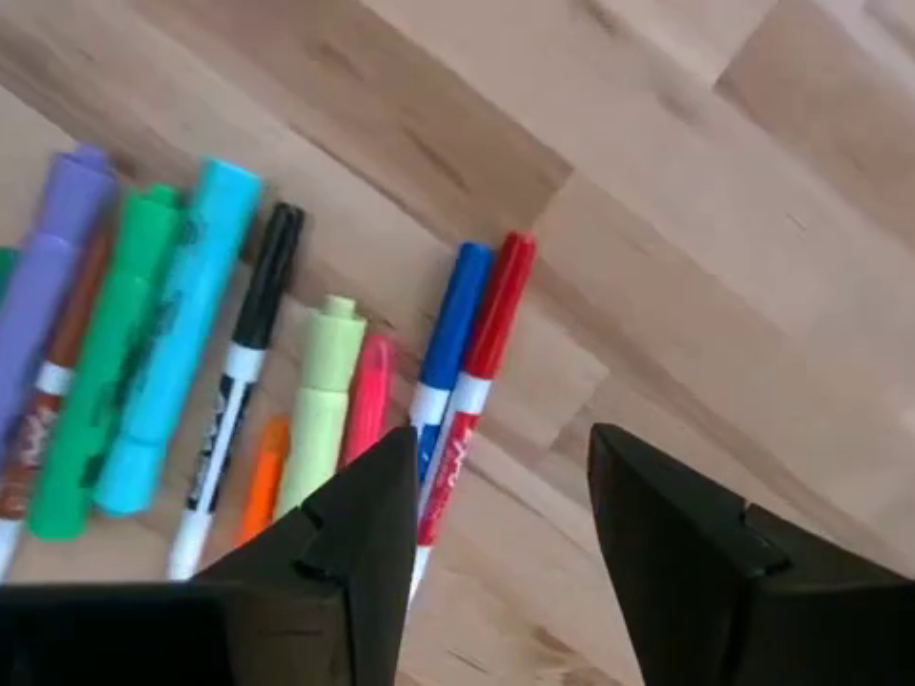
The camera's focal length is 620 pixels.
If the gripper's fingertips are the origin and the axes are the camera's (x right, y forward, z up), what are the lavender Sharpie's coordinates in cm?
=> [-12.6, 8.2, 6.6]
